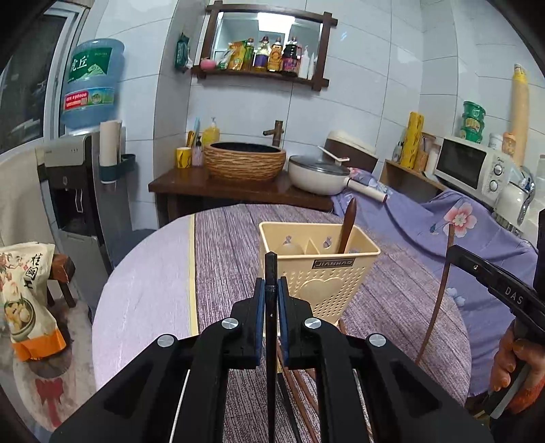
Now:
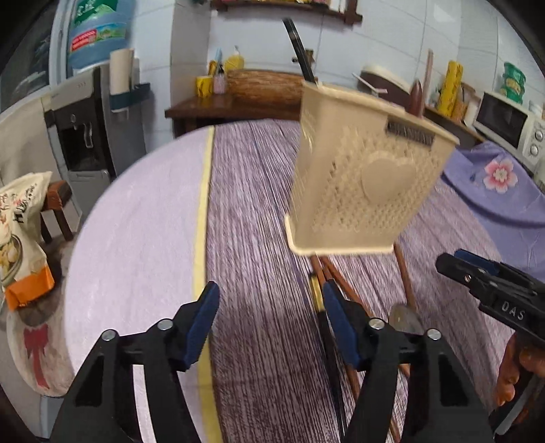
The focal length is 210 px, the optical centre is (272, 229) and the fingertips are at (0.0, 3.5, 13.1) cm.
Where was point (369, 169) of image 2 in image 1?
[304, 289]
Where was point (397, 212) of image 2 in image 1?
[333, 305]
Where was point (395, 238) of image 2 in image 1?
[339, 316]
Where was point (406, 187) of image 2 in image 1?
[336, 291]
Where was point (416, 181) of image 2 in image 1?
[344, 286]
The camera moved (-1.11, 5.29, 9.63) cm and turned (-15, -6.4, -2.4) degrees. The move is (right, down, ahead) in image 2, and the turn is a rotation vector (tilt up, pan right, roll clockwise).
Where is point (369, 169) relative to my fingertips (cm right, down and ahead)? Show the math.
In image 1: (304, 289)
Lens distortion: too large to triangulate
Depth ≈ 13.9 cm
Right of the camera ≈ 7.2 cm
Down from the camera ≈ -4.4 cm
Offset = (right, down, depth) − fingertips = (7.2, -4.4, 13.9) − (0.0, 3.5, 13.1) = (7.2, -7.9, 0.8) cm
Between the fingers? no
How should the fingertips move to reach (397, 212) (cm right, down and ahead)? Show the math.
In image 1: (333, 305)
Lens distortion: too large to triangulate
Depth ≈ 17.8 cm
Right of the camera ≈ 12.2 cm
Down from the camera ≈ -1.7 cm
Offset = (right, down, depth) − fingertips = (12.2, -1.7, 17.8) − (0.0, 3.5, 13.1) = (12.2, -5.2, 4.7) cm
Between the fingers? no
